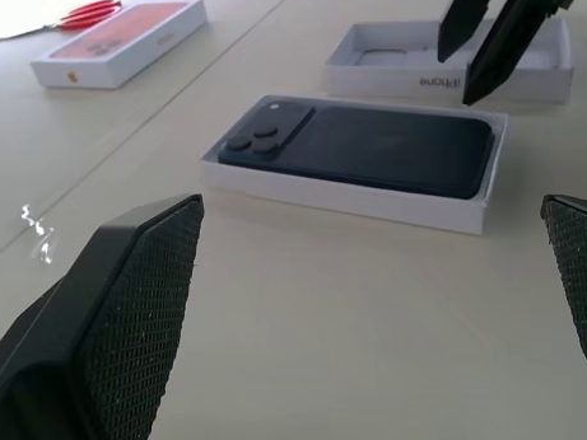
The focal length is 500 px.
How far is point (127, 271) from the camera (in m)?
0.07
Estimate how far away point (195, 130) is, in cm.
38.0
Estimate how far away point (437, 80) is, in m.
0.36
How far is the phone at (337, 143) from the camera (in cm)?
31.0
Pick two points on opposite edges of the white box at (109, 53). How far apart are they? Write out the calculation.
Actual size ≈ 18.4 cm
Opposite edges: (53, 87), (201, 0)
Size in pixels = √((201 − 53)² + (87 − 0)²) = 172 px
